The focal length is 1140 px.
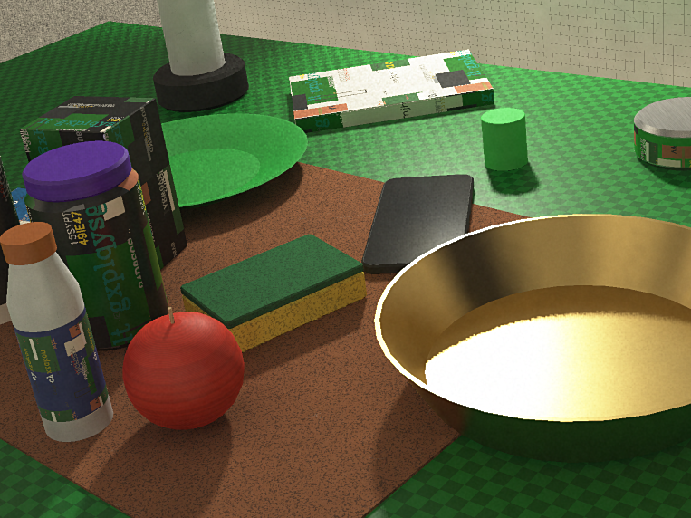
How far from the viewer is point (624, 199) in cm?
90.5

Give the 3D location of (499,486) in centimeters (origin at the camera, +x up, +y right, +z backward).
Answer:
(-12.3, 8.3, -61.7)

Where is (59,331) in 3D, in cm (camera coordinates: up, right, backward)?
(-4.3, -16.8, -67.1)

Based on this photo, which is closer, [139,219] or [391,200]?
[139,219]

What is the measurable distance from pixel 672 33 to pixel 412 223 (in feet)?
1.576

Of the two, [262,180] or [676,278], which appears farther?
[262,180]

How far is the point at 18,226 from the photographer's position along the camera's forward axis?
67.2 centimetres

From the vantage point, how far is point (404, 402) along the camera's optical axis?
695 millimetres

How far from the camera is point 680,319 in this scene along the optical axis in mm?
730

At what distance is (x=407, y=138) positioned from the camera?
42.54 inches

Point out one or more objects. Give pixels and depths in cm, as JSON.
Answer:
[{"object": "book", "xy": [388, 91], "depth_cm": 115.7}, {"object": "bottle", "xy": [54, 335], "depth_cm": 67.0}, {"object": "sponge", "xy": [277, 290], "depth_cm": 78.5}, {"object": "phone", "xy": [417, 219], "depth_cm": 89.9}]

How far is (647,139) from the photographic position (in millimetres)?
942

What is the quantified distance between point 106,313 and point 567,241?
31.9 centimetres

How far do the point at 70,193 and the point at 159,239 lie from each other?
0.159 meters

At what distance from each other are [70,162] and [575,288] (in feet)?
1.154

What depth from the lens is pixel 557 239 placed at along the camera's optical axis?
0.788 m

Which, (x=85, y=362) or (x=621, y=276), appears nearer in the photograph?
(x=85, y=362)

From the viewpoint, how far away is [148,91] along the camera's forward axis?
4.300 ft
